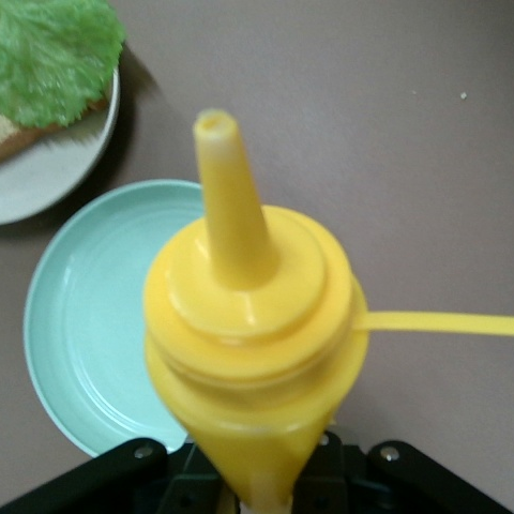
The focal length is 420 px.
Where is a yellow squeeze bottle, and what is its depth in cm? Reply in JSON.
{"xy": [255, 300], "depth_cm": 6.6}
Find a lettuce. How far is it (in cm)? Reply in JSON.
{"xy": [45, 54], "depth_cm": 28.7}
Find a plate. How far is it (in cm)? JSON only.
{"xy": [84, 323], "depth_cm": 30.3}
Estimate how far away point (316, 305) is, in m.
0.069
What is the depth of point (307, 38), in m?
0.315
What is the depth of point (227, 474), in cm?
9.9
